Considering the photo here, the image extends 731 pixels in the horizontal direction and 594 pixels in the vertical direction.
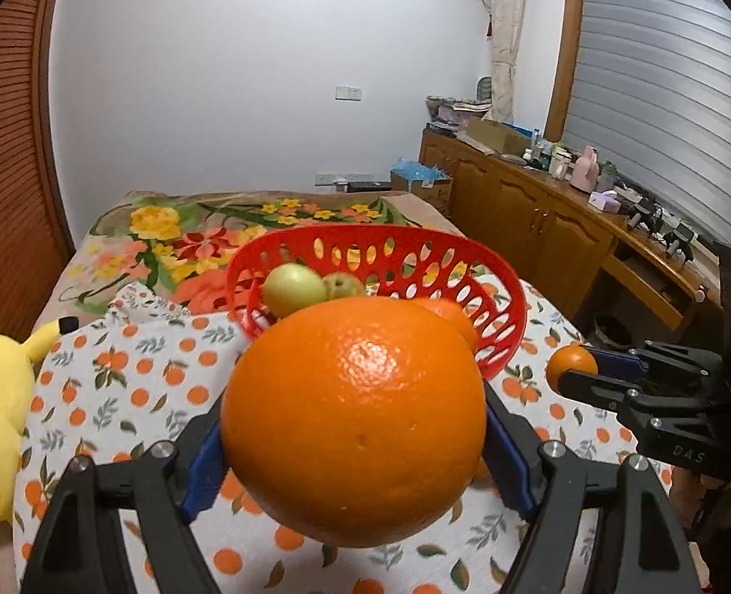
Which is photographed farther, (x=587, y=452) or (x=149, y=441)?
(x=587, y=452)

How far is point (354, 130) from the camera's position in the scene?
196.7 cm

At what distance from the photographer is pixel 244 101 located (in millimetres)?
1588

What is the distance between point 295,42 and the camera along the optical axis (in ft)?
4.737

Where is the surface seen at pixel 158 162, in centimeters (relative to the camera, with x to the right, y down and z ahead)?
(-129.3, -84.1, 159.3)

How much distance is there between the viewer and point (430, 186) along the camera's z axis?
1.848m

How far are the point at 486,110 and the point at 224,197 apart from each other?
172.5 cm

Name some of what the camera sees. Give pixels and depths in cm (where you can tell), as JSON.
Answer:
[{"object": "tangerine", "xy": [570, 365], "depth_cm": 16.6}, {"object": "wooden cabinet", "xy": [548, 220], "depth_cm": 130.5}, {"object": "flowered blanket", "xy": [180, 240], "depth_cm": 96.4}, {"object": "red basket", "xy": [496, 289]}]

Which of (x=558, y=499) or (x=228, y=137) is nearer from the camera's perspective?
(x=558, y=499)

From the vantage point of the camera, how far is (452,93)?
6.450 feet

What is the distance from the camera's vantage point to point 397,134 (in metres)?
2.078

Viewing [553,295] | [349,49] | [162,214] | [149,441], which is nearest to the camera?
[149,441]

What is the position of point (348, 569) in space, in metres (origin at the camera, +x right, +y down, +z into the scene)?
(-0.011, 0.183, 0.159)

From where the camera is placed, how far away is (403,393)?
0.220 feet

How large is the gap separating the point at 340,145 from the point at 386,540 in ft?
7.294

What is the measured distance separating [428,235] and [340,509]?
319 millimetres

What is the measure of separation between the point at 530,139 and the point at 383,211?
1099mm

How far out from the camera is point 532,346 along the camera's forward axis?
0.357 meters
